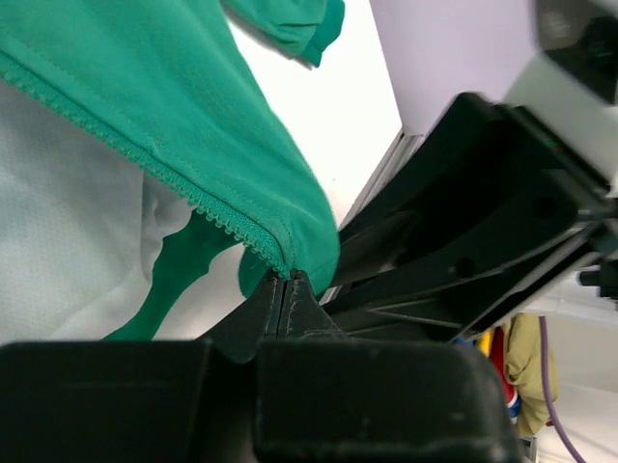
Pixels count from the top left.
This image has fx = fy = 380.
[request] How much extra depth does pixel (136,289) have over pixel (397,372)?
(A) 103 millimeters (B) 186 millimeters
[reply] B
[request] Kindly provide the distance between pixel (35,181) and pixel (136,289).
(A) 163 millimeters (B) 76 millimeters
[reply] B
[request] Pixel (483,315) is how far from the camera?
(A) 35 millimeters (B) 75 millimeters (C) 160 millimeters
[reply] C
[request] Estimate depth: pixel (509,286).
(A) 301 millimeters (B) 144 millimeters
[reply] B
